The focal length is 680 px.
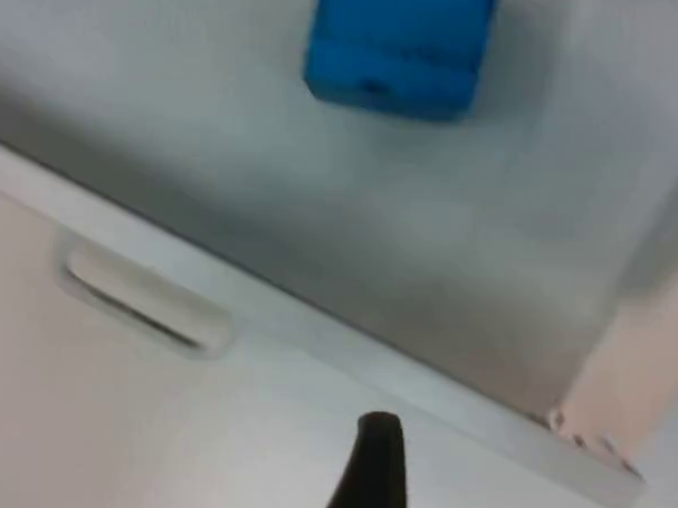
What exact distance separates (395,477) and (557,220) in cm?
18.3

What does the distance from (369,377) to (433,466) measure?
0.078 meters

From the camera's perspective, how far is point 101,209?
0.193 m

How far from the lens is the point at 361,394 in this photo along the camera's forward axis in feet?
0.822

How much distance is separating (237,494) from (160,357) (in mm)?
58

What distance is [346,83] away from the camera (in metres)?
0.203

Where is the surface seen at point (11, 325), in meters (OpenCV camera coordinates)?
(-0.119, 0.026, 0.250)

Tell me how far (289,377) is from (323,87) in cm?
10.5

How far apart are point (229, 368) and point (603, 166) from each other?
15.8 centimetres

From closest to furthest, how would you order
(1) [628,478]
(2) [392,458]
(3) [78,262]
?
(2) [392,458] → (1) [628,478] → (3) [78,262]

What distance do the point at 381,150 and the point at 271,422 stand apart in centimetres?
10.9

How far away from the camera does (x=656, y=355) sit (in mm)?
248

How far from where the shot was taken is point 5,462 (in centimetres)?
24.7

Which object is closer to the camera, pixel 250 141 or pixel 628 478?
pixel 628 478

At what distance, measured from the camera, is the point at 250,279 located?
0.626ft

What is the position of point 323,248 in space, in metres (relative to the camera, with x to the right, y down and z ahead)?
(-0.006, -0.002, 0.253)

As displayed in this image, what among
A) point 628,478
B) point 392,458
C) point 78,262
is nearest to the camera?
point 392,458

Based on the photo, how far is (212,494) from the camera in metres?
0.248

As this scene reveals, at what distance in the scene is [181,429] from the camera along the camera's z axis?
24.9 cm

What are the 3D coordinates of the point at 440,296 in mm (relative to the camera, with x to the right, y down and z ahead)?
(38, 16, 253)

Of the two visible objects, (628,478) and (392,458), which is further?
(628,478)

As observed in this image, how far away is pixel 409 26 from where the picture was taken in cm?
20.0

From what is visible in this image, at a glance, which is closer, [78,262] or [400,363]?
[400,363]
